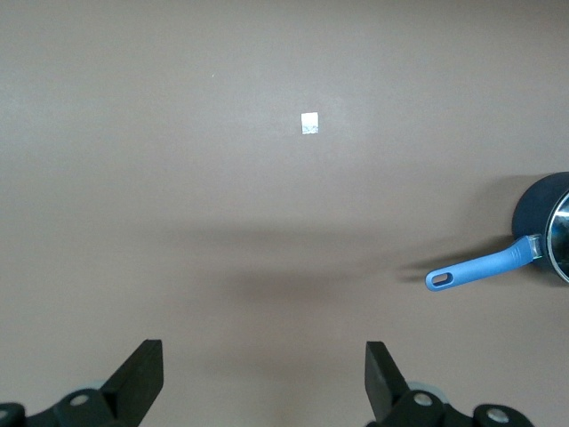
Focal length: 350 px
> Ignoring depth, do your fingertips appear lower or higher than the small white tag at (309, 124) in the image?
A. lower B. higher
A
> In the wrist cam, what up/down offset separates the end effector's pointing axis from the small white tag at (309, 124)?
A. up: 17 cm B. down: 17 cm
A
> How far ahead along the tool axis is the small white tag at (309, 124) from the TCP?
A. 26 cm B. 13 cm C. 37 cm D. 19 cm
C
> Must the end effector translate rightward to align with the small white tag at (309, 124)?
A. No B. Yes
B
